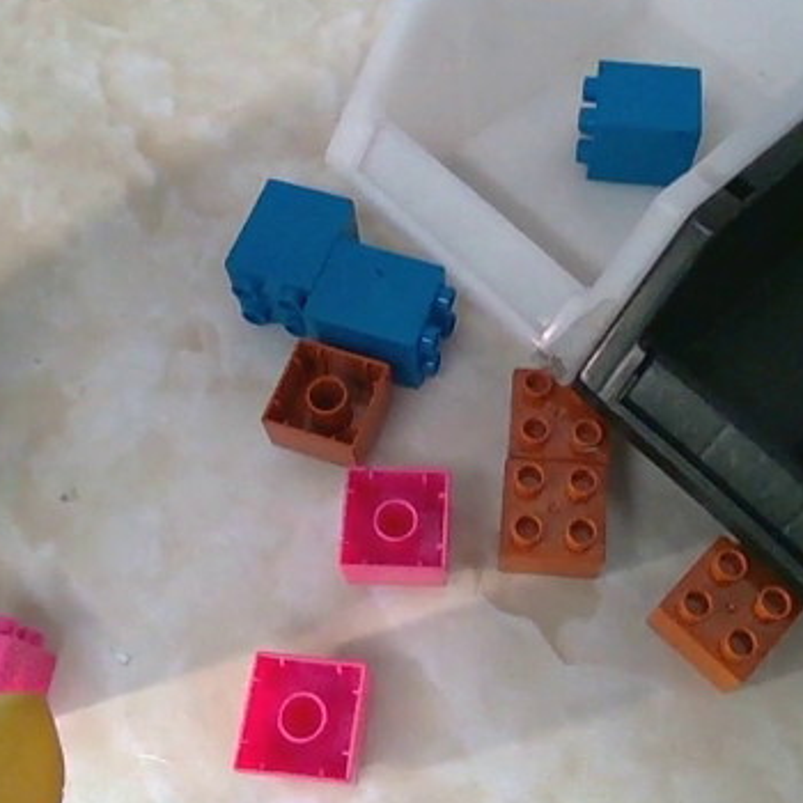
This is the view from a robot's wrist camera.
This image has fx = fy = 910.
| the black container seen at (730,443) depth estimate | 260 millimeters |
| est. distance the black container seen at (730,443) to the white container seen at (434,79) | 164 millimeters |
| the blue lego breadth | 43 millimeters |
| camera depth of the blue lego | 324 millimeters |
